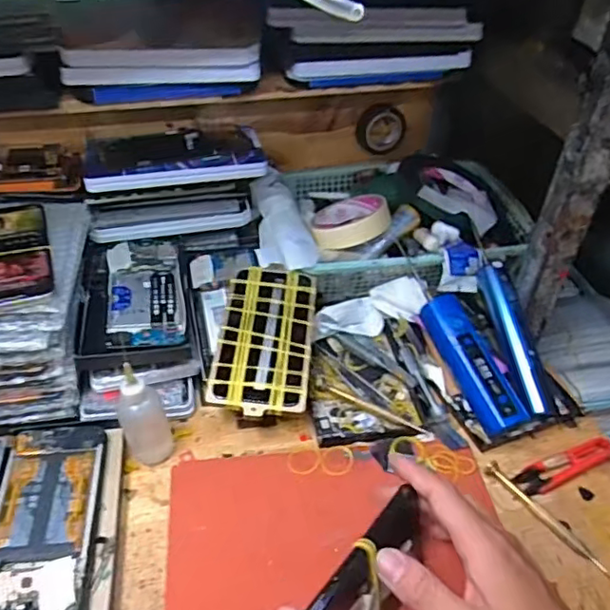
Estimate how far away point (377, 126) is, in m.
0.685
